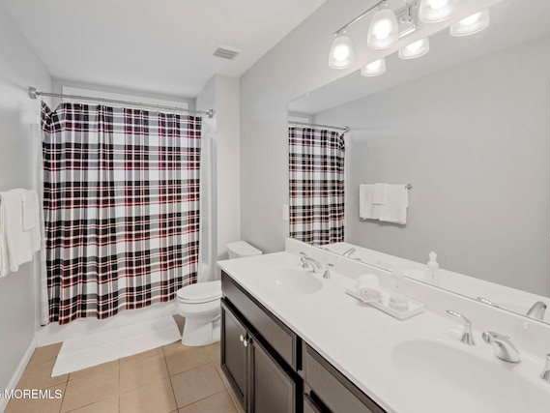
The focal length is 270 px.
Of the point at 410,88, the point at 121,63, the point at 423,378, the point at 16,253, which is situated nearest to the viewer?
the point at 423,378

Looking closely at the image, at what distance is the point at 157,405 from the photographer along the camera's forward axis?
1696 mm

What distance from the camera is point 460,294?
106 cm

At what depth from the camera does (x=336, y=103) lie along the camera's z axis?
163cm

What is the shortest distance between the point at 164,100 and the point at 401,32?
2.86m

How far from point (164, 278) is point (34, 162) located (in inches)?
58.2

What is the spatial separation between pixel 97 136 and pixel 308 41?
1942 millimetres

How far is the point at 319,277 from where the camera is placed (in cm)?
155

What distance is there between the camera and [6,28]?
1.70 meters

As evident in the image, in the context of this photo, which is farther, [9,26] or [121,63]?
[121,63]

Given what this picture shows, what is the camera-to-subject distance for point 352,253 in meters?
1.57

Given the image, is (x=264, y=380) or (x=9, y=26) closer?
(x=264, y=380)

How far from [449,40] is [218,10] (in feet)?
4.54

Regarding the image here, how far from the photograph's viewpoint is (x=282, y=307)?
3.82 feet

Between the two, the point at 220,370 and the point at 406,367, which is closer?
the point at 406,367

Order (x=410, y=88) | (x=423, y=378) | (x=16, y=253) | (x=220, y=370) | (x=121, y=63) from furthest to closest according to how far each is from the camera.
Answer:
(x=121, y=63) → (x=220, y=370) → (x=16, y=253) → (x=410, y=88) → (x=423, y=378)

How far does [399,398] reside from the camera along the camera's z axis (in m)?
0.66

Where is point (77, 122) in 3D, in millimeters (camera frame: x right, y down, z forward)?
(-1692, -722, 2328)

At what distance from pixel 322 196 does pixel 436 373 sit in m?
1.13

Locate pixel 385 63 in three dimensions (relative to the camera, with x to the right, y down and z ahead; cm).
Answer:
(54, -70, 133)

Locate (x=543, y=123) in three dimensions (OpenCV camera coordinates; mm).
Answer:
(840, -260, 852)

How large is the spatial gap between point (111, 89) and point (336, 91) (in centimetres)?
265

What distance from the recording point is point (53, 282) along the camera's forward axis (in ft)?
7.63
